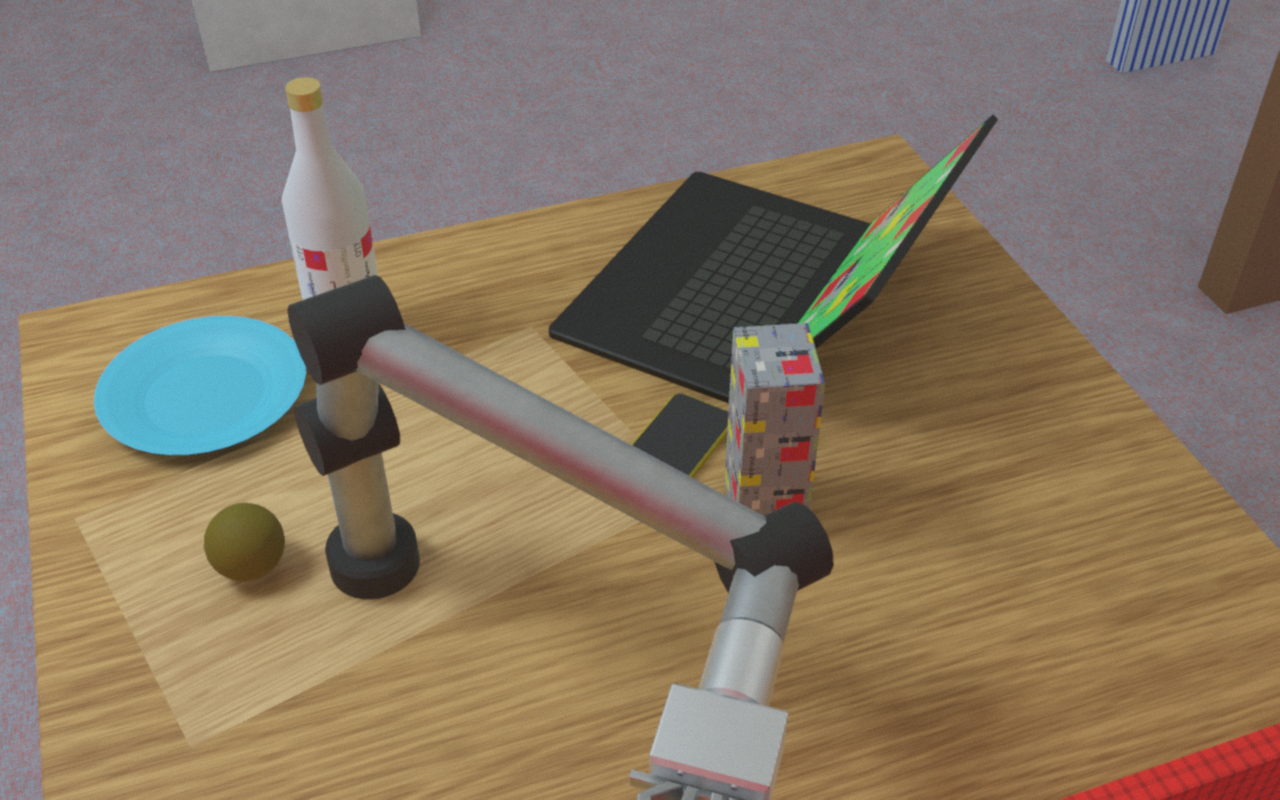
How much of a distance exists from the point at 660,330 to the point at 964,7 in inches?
106.01

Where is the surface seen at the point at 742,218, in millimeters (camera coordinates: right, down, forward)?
(115, -204, 1566)

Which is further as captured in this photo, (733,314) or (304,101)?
(733,314)

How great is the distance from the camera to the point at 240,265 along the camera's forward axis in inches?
115.80

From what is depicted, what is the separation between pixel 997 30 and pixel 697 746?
10.465ft

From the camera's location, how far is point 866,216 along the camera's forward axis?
159.0 centimetres

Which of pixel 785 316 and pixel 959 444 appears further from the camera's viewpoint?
pixel 785 316

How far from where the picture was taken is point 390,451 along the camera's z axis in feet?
4.310

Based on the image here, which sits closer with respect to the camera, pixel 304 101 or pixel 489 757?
pixel 489 757

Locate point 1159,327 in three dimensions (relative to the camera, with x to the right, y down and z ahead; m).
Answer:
(1.039, -0.145, 2.789)

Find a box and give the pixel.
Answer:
(773, 416)

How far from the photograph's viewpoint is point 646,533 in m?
1.238

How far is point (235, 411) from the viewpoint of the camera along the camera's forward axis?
1.349 m

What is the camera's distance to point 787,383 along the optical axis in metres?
1.105

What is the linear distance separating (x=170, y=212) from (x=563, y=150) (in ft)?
2.933

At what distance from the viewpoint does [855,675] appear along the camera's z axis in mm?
1126

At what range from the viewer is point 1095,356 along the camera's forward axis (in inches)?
55.61

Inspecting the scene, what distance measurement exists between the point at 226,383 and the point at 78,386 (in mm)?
148

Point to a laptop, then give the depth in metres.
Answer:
(743, 273), 1.492 metres
